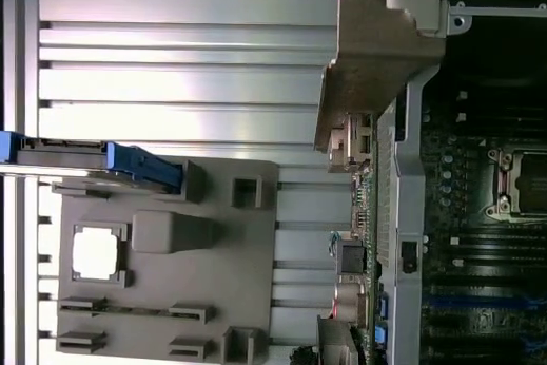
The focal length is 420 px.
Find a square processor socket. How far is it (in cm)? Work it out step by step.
Position in the image: (540, 179)
Endpoints: (537, 222), (539, 145)
Apparent size = sqrt((539 - 537)^2 + (222 - 145)^2) = 77 px
Physical size: about 7.4 cm
Depth = focal length * physical size / apparent size = 420 * 7.4 / 77 = 40.4 cm
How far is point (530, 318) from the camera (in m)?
0.403
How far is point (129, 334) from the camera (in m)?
0.422
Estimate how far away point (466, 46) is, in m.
0.306
